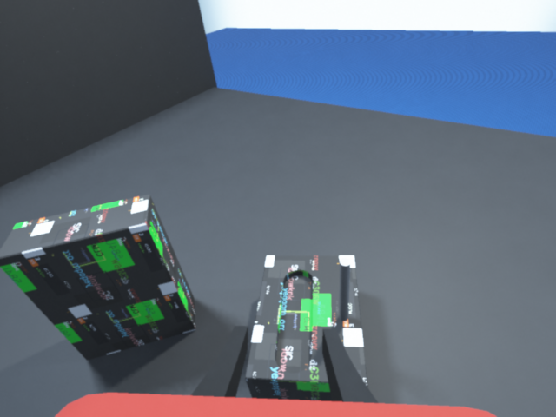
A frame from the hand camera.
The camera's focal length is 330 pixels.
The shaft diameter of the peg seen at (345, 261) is 0.7 centimetres.
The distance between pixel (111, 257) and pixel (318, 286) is 16.8 centimetres.
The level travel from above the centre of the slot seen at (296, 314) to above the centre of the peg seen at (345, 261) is 3.8 centimetres.
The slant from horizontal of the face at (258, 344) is 0 deg.
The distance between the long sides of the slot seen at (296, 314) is 2.7 centimetres.
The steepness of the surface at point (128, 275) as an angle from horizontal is 90 deg.
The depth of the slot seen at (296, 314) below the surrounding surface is 0.8 centimetres.
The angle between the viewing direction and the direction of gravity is 52 deg.
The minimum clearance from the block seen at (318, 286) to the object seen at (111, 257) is 7.0 centimetres.
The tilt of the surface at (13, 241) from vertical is 90 deg.
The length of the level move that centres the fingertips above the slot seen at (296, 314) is 7.6 centimetres.
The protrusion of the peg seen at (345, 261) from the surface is 6.4 centimetres.
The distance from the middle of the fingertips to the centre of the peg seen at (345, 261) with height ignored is 8.1 centimetres.
